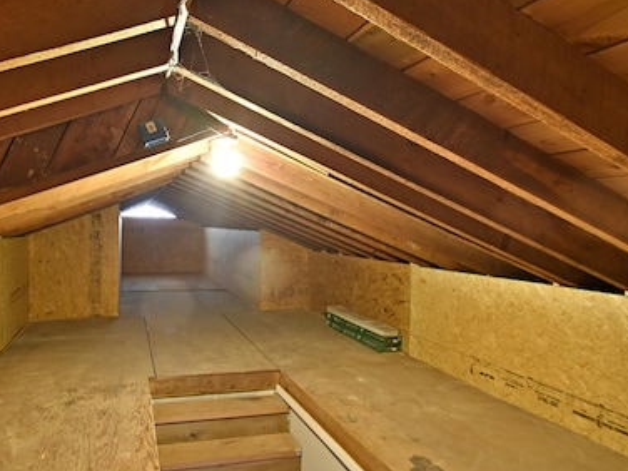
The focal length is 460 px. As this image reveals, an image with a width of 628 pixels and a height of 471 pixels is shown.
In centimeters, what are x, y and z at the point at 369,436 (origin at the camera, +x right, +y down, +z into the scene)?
(31, 119, 271)

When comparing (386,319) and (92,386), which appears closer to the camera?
(92,386)

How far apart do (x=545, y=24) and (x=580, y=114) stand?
0.23m

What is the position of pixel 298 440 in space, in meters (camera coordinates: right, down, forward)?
(-0.14, 1.55, 3.42)

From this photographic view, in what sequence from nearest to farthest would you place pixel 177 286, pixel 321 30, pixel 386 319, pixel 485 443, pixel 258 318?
pixel 321 30
pixel 485 443
pixel 386 319
pixel 258 318
pixel 177 286

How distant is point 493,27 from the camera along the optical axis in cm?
108

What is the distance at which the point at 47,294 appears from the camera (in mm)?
5198

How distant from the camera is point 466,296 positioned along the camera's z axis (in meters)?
3.72

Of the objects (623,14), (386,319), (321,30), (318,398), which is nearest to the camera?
(623,14)

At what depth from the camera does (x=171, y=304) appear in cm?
643

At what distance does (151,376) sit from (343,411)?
5.09 feet

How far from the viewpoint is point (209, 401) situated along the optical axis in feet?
11.6

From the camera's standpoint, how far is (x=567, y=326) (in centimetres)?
295

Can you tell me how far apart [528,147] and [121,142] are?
5.66 feet

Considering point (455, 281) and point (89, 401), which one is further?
point (455, 281)

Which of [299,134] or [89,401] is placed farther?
[89,401]

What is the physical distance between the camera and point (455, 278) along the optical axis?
383cm

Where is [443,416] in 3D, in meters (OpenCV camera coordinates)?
(0.82, 1.18, 3.05)

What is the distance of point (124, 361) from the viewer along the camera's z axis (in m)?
3.86

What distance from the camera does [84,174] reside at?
1960 mm

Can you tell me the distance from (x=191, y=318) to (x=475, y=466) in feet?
13.0

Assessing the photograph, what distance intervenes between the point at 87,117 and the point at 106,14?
0.99m

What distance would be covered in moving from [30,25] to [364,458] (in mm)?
2551
